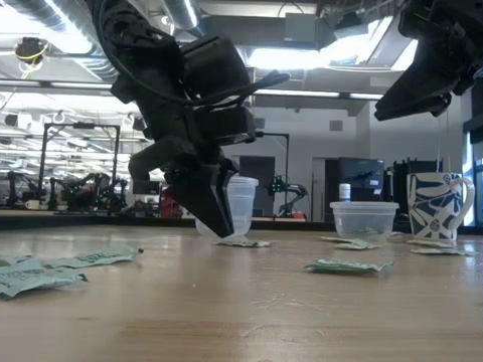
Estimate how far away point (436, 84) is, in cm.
32.2
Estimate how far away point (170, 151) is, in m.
0.284
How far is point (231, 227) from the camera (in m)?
0.374
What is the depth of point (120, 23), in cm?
35.7
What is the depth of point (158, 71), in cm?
36.8
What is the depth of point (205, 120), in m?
0.355
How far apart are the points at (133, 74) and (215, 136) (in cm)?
12.0
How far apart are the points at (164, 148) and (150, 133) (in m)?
0.092
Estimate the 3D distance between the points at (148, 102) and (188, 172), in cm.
9.7
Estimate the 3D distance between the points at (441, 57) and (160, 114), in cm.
28.9
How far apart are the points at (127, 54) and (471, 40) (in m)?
0.343
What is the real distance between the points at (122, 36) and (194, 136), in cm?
13.5
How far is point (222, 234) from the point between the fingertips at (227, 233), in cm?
1.1
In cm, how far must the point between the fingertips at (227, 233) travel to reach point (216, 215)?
2.8
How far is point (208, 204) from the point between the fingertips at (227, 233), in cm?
4.1
